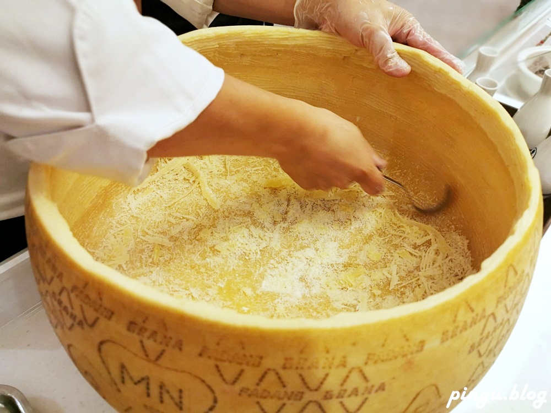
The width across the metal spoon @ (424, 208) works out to 3.6 cm.
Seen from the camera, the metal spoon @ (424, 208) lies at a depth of 63.5 cm.
